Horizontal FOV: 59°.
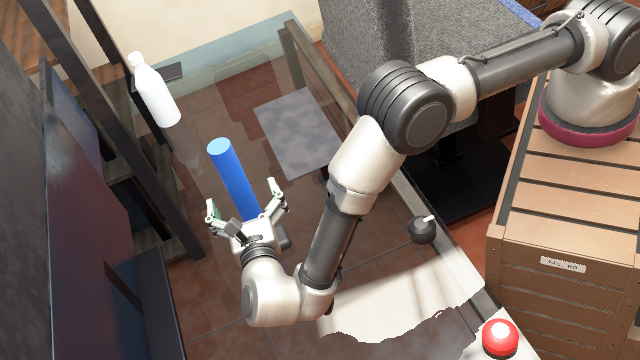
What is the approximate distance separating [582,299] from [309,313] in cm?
49.7

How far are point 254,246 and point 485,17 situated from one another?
119.0 centimetres

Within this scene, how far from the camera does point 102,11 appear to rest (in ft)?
8.165

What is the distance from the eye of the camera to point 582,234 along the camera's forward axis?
0.944 m

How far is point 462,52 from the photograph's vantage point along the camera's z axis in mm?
1675

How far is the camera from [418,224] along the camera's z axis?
43.69 inches

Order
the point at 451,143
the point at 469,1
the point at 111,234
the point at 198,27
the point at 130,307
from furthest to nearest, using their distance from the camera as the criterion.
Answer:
the point at 198,27
the point at 451,143
the point at 469,1
the point at 111,234
the point at 130,307

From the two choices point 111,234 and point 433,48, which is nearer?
point 111,234

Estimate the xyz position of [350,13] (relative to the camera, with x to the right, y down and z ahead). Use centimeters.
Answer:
(8.3, -45.1, 151.9)

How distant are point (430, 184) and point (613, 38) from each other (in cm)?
121.6

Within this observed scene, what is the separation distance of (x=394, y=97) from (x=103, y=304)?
589 millimetres

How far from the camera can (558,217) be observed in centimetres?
98.3

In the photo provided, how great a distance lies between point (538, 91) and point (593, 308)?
459mm

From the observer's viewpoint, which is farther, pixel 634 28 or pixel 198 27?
pixel 198 27

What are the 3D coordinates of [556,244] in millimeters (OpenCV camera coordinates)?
(397, 108, 942)

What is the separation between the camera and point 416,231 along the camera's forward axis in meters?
1.105

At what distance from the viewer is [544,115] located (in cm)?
108.2

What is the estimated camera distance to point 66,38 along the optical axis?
1.434 metres

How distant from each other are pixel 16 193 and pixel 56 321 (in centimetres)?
19.7

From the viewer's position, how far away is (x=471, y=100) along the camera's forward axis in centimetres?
79.8

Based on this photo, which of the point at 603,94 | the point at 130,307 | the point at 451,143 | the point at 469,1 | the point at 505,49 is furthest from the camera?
the point at 451,143

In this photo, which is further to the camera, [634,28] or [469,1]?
[469,1]

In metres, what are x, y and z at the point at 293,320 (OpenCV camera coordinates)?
(-0.044, 0.231, 0.923)
